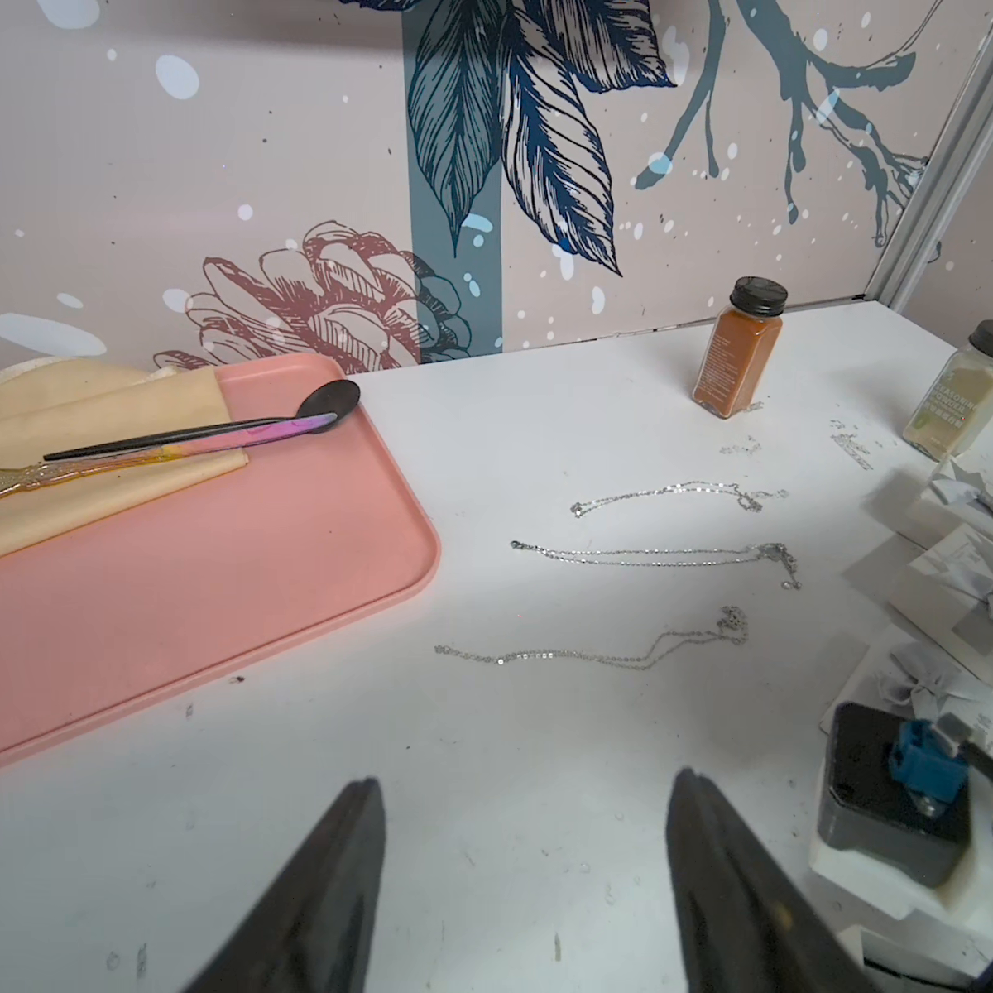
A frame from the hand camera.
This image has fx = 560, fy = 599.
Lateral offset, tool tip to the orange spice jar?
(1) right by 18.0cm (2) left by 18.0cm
1
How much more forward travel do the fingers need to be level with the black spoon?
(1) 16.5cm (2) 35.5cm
2
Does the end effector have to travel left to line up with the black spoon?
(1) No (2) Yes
2
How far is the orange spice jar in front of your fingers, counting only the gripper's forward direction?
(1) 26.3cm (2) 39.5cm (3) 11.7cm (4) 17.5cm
2
